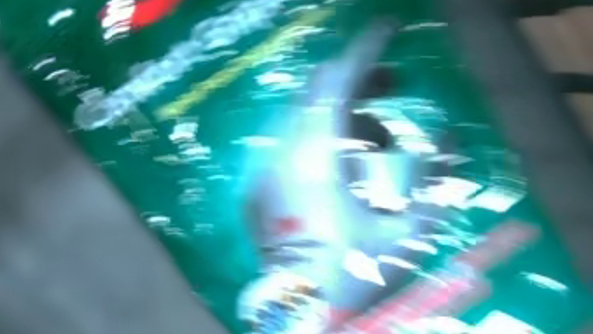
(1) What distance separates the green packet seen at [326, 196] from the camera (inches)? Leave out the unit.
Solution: 8.3
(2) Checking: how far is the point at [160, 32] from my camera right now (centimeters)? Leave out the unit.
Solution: 19.7
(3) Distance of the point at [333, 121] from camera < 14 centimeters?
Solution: no
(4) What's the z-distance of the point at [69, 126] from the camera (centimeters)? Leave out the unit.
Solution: 20.3
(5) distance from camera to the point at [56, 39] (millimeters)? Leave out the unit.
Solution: 196
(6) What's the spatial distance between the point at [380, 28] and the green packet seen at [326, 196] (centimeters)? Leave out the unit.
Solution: 6.3
